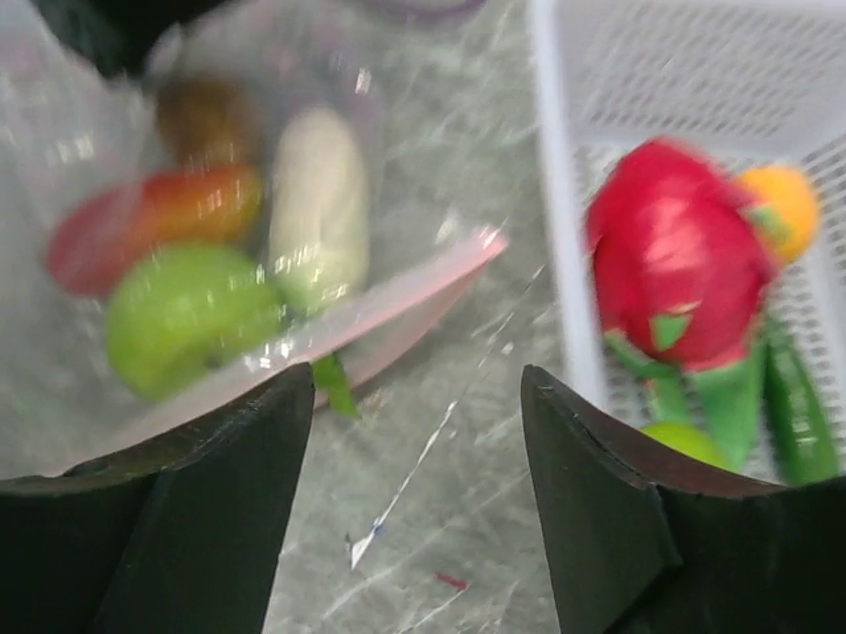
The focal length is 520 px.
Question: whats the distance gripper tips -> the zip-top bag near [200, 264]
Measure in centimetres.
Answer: 14.4

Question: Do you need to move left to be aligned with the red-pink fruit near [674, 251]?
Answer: no

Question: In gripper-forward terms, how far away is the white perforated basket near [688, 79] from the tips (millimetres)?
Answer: 248

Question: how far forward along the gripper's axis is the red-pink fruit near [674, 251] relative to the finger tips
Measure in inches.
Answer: 3.8

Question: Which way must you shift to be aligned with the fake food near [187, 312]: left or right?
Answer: left

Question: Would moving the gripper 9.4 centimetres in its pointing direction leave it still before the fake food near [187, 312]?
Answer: no

